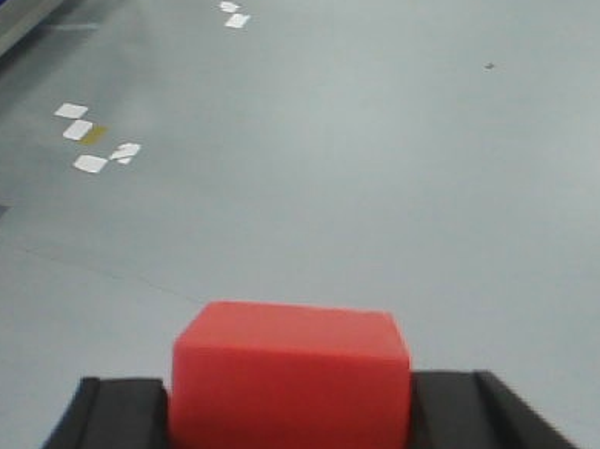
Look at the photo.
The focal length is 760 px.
Input: How far does the point at column 46, row 266 sit from the point at column 48, row 31? Give it in metres.
Output: Approximately 0.88 metres.
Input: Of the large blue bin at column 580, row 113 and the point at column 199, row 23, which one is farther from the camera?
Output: I can't find the large blue bin in this picture.
Input: Assess if the point at column 56, row 292 is at a larger distance from the camera than the red block at column 288, row 437.
Output: yes
